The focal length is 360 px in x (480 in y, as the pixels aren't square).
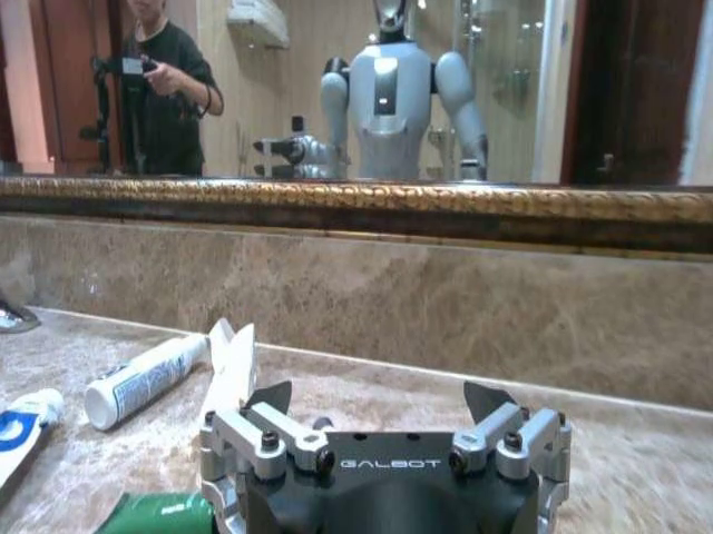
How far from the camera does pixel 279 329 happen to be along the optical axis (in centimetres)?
51.8

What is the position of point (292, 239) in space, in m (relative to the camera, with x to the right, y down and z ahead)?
(-0.090, -0.036, 0.493)

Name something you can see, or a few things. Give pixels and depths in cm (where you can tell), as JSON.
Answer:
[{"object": "tube", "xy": [146, 379], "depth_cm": 38.3}, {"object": "packet", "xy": [233, 361], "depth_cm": 39.2}, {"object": "green cylinder", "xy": [156, 515]}]

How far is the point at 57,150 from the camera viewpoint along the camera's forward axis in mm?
2167

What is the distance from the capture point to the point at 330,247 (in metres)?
0.479

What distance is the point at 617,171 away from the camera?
1213 mm

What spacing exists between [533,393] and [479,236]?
151 mm

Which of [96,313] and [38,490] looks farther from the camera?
[96,313]

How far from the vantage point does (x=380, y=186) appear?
439mm

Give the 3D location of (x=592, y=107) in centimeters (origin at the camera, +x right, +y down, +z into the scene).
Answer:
(83.4, -45.2, 128.3)

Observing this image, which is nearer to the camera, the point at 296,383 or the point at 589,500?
the point at 589,500

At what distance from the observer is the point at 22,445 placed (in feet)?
0.992

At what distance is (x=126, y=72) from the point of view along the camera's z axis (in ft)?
4.739

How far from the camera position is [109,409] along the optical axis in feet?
1.145

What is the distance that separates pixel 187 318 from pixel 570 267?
0.530 meters

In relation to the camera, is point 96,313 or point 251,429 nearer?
point 251,429

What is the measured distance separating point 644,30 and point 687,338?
3.455ft

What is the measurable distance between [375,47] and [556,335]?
1.025 m
